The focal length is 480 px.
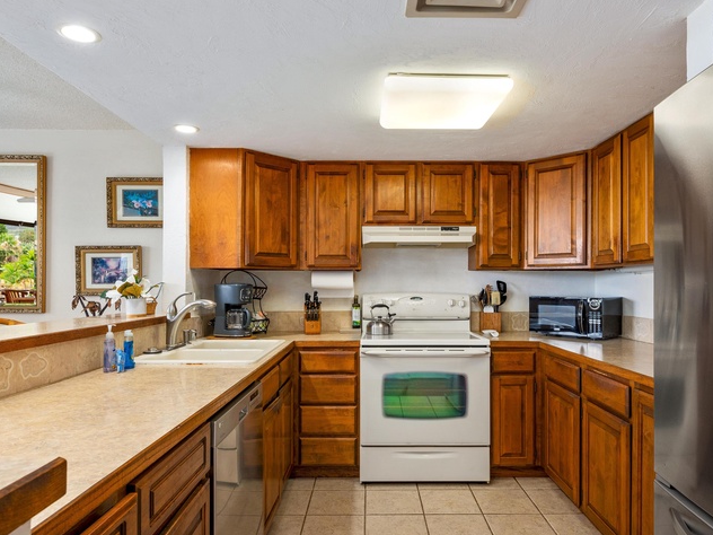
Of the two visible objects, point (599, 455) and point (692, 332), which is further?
point (599, 455)

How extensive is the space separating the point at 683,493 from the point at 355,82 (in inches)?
72.6

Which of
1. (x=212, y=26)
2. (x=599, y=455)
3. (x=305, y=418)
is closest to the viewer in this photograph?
(x=212, y=26)

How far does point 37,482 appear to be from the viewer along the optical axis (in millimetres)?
415

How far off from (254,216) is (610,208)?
7.14 ft

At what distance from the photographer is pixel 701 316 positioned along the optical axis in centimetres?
108

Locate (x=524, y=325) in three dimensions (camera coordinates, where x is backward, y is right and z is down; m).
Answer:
(-3.52, 1.30, 0.45)

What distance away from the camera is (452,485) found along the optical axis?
9.32ft

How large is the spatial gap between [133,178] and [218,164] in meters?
1.15

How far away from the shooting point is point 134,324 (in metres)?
2.36

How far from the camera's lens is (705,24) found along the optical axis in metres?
1.35

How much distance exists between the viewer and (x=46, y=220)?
3.94 metres

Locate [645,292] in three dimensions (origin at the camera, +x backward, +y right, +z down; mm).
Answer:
(-2771, 1807, 158)

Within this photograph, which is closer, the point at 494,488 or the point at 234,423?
the point at 234,423

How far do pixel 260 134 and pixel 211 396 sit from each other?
173 centimetres

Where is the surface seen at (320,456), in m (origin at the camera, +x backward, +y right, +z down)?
(-3.00, -0.21, 1.19)

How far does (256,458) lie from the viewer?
201cm

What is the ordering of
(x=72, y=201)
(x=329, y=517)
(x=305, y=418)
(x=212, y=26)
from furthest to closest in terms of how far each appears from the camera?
(x=72, y=201), (x=305, y=418), (x=329, y=517), (x=212, y=26)

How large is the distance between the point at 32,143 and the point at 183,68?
2.70 m

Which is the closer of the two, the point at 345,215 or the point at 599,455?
the point at 599,455

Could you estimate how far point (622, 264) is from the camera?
2546mm

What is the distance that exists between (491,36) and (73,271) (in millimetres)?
3590

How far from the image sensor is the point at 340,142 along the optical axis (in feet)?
9.56
